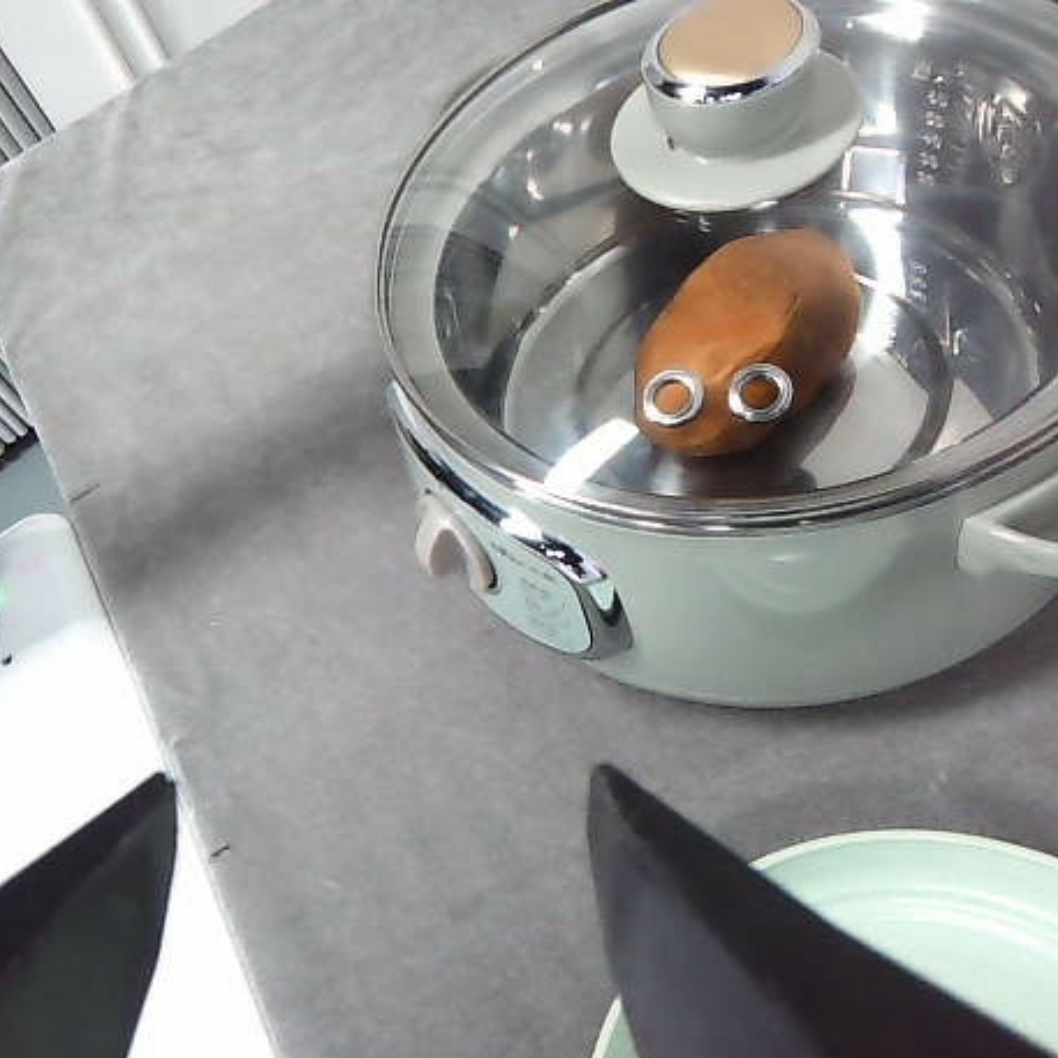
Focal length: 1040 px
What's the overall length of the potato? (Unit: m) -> About 0.089 m.
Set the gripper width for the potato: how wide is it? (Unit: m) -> About 0.061 m.
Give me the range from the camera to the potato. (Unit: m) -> About 0.350 m.
